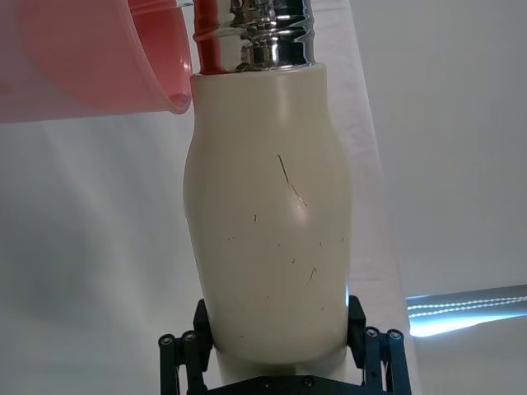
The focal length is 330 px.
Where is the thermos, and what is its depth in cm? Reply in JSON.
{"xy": [268, 223], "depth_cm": 10.9}
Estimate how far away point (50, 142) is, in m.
0.165
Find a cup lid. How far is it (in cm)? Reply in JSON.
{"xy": [100, 58], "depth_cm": 8.7}
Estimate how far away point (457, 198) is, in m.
0.711
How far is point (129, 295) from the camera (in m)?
0.223
